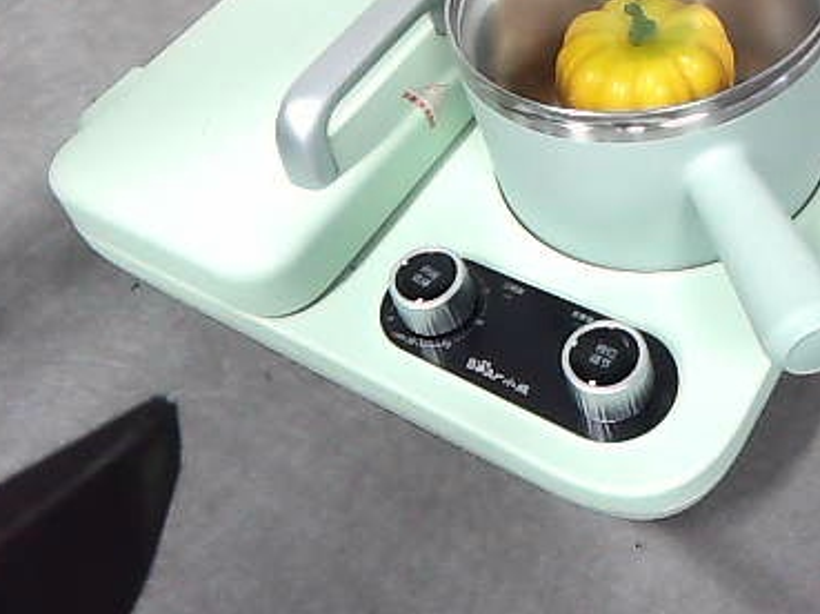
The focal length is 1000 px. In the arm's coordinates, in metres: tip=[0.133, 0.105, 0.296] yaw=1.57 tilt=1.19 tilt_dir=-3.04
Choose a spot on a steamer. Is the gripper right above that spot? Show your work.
Steamer: at (650, 179)
Going straight down, the gripper lands: below the image
Error right in the image ≈ 0.009 m
Error up in the image ≈ 0.202 m
Image right, in the arm's axes = (cos(yaw), sin(yaw)) = (cos(1.57), sin(1.57)) = (0.001, 1.000)
Image up, in the arm's axes = (-sin(yaw), cos(yaw)) = (-1.000, 0.001)
Move = error right × image right + error up × image up = 0.009 × (0.001, 1.000) + 0.202 × (-1.000, 0.001) = (-0.202, 0.009) m
Goal = tip + move = (0.133, 0.105) + (-0.202, 0.009) = (-0.069, 0.114) m
Length of the move = √((-0.202)² + 0.009²) = 0.202 m
Lined up (within 0.02 m)? 0.202 ≥ 0.02, so no
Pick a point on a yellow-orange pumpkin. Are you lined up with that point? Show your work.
Yellow-orange pumpkin: at (645, 54)
Going straight down, the gripper lands: below the image
Error right in the image ≈ 0.014 m
Error up in the image ≈ 0.281 m
Image right, in the arm's axes = (cos(yaw), sin(yaw)) = (cos(1.57), sin(1.57)) = (0.001, 1.000)
Image up, in the arm's axes = (-sin(yaw), cos(yaw)) = (-1.000, 0.001)
Move = error right × image right + error up × image up = 0.014 × (0.001, 1.000) + 0.281 × (-1.000, 0.001) = (-0.281, 0.014) m
Goal = tip + move = (0.133, 0.105) + (-0.281, 0.014) = (-0.148, 0.119) m
Length of the move = √((-0.281)² + 0.014²) = 0.281 m
Lined up (within 0.02 m)? 0.281 ≥ 0.02, so no
